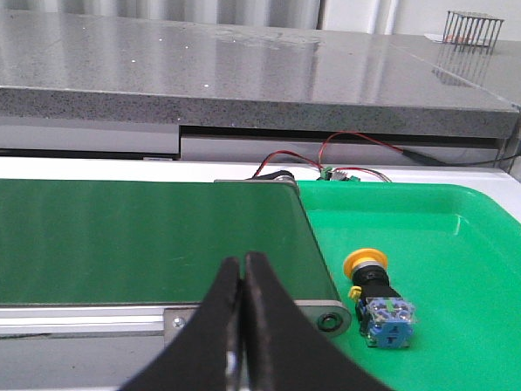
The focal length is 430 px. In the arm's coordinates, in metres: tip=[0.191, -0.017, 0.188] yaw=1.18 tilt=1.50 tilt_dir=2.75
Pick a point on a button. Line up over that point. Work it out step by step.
Button: at (377, 299)
Spot straight below the gripper: below the picture
Error right in the picture ≈ 0.100 m
Error up in the picture ≈ 0.164 m
Picture right, in the arm's axes = (cos(yaw), sin(yaw)) = (cos(1.18), sin(1.18)) = (0.381, 0.925)
Picture up, in the arm's axes = (-sin(yaw), cos(yaw)) = (-0.925, 0.381)
Move = error right × picture right + error up × picture up = 0.100 × (0.381, 0.925) + 0.164 × (-0.925, 0.381) = (-0.114, 0.155) m
Target = tip + move = (0.191, -0.017) + (-0.114, 0.155) = (0.077, 0.138) m
Distance to move = √((-0.114)² + 0.155²) = 0.192 m
Already lined up (within 0.02 m)? 0.192 ≥ 0.02, so no
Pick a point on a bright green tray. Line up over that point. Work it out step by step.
Bright green tray: at (452, 260)
Spot straight below the gripper: below the picture
Error right in the picture ≈ 0.203 m
Error up in the picture ≈ 0.257 m
Picture right, in the arm's axes = (cos(yaw), sin(yaw)) = (cos(1.18), sin(1.18)) = (0.381, 0.925)
Picture up, in the arm's axes = (-sin(yaw), cos(yaw)) = (-0.925, 0.381)
Move = error right × picture right + error up × picture up = 0.203 × (0.381, 0.925) + 0.257 × (-0.925, 0.381) = (-0.160, 0.286) m
Target = tip + move = (0.191, -0.017) + (-0.160, 0.286) = (0.031, 0.269) m
Distance to move = √((-0.160)² + 0.286²) = 0.328 m
Already lined up (within 0.02 m)? 0.328 ≥ 0.02, so no
